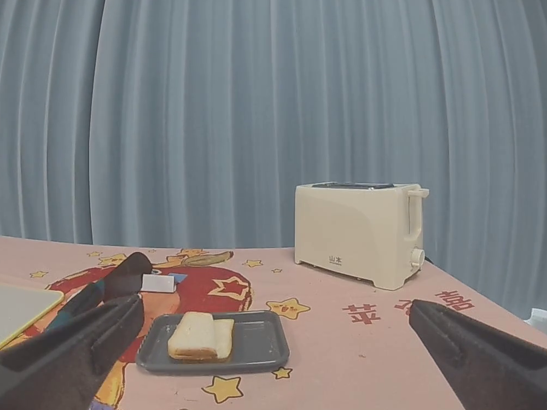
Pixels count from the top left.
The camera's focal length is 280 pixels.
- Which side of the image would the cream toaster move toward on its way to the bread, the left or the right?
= left
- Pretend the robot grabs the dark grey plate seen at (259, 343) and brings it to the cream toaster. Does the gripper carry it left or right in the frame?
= right
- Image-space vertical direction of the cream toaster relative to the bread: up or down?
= up
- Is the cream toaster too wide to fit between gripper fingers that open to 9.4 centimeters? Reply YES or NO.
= YES
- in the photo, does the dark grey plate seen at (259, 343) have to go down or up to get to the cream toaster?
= up
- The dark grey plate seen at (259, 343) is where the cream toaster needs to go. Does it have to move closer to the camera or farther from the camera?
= closer
